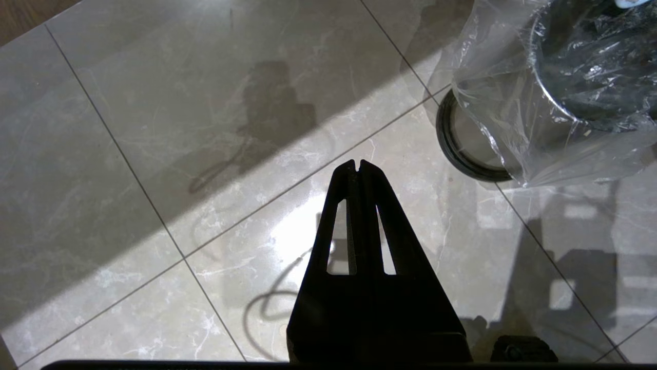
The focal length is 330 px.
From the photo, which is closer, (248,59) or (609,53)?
(609,53)

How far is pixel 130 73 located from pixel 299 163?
437 mm

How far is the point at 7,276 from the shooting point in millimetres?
700

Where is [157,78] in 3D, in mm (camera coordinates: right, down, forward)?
(-387, -256, 741)

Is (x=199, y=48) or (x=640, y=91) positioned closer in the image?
(x=640, y=91)

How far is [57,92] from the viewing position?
29.06 inches

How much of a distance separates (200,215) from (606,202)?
0.86 m

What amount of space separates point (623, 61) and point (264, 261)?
662 millimetres

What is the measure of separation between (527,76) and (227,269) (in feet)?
2.03

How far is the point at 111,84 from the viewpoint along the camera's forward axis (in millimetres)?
739

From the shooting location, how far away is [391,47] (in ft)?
2.48

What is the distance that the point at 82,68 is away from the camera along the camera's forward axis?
0.74 meters

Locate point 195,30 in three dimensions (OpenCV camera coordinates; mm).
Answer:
(-308, -372, 758)

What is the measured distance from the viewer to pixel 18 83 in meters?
0.74

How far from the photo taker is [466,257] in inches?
27.35

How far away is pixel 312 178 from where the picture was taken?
716 millimetres

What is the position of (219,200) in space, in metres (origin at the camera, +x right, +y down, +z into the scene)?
(-0.232, 0.018, 0.705)

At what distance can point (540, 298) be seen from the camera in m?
0.68

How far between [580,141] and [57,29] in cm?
105.3

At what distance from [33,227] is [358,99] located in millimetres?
758

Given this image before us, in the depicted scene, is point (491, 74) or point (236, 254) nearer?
point (491, 74)
